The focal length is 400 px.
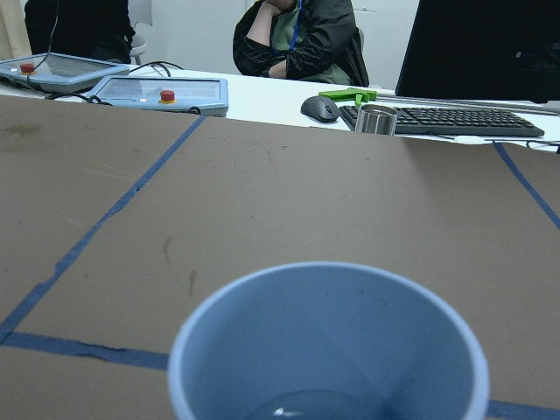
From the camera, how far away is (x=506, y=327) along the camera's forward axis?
10.31 inches

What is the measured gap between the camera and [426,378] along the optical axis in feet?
0.452

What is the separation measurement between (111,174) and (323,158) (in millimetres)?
231

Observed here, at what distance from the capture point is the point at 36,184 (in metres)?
0.377

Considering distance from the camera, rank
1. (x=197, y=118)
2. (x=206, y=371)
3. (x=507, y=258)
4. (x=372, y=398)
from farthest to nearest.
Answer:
(x=197, y=118), (x=507, y=258), (x=372, y=398), (x=206, y=371)

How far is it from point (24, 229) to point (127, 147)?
17.2 cm

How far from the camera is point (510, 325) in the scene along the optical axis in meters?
0.264

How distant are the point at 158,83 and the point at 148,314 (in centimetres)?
82.8

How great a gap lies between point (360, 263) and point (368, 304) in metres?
0.157

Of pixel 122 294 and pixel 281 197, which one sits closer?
pixel 122 294

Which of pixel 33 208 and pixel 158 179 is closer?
pixel 33 208

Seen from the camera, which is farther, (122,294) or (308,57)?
(308,57)

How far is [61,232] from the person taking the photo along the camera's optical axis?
1.036 feet

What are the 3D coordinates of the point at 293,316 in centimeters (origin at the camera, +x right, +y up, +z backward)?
(0.5, -4.2, -15.8)

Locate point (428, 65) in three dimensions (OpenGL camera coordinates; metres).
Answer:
(0.212, 0.207, -0.582)

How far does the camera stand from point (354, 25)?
155.7 centimetres

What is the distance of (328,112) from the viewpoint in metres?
0.902

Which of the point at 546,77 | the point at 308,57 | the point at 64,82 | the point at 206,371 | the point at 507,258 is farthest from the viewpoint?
the point at 308,57

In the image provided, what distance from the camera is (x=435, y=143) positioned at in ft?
1.790

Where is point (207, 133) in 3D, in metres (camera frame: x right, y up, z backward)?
(-0.094, 0.096, -0.517)

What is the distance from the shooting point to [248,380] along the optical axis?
154 mm

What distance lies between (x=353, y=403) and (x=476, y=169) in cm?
39.5

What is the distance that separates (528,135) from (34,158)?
3.132ft
